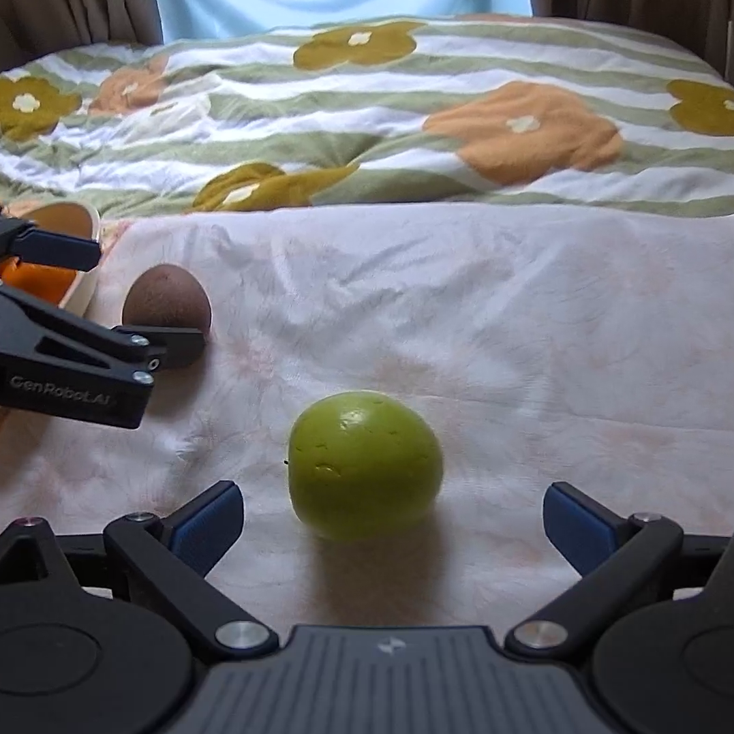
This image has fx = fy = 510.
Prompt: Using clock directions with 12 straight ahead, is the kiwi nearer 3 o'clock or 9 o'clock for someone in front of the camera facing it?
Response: 3 o'clock.

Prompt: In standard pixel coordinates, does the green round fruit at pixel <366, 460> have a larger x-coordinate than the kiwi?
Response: Yes.

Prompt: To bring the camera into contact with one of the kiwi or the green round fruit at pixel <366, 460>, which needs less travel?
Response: The green round fruit.

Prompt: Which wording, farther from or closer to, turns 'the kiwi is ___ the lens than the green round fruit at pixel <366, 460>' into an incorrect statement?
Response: Closer to.

